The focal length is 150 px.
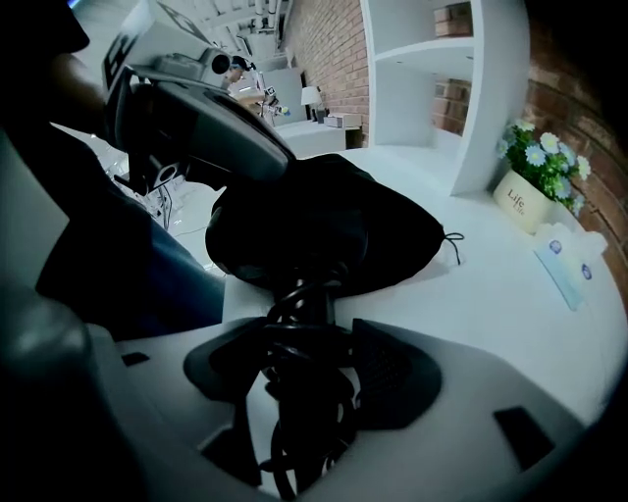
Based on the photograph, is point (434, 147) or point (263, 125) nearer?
point (263, 125)

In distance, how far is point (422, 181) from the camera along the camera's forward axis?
0.236m

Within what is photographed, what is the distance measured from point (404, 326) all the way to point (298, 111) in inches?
95.58

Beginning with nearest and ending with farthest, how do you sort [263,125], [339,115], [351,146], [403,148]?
[263,125] < [403,148] < [339,115] < [351,146]

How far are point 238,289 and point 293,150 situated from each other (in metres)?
0.962

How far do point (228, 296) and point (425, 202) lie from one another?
30.9 centimetres

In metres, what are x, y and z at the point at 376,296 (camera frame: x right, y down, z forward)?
(0.058, 0.047, 0.130)

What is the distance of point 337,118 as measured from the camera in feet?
2.524

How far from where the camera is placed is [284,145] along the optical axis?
3.56 inches

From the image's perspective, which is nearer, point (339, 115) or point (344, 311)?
point (344, 311)

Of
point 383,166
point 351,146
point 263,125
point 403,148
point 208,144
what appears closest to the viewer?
point 208,144

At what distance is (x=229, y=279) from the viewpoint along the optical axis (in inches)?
6.46

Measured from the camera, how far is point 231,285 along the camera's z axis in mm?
158

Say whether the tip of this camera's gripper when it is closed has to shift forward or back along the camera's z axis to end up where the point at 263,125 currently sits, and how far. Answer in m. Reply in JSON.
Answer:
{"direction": "back", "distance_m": 0.021}

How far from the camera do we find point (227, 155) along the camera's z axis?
2.59 inches

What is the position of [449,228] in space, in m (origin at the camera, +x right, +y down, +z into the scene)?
(0.187, -0.024, 0.162)

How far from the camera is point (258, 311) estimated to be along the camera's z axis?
0.134 meters

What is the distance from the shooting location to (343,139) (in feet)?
2.799

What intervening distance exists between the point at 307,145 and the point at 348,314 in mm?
1007

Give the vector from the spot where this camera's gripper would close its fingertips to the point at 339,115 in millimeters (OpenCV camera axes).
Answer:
(172, -935, 688)

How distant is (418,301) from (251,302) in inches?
6.46

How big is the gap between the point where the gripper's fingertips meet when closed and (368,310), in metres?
0.059

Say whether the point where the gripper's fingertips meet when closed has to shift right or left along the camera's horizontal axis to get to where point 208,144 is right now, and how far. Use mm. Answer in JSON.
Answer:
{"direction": "left", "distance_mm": 47}

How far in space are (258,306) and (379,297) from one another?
118 mm

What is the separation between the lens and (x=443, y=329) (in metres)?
0.097

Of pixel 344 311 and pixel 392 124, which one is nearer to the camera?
pixel 344 311

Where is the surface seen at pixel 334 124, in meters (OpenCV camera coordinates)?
(0.133, -0.826, 0.827)
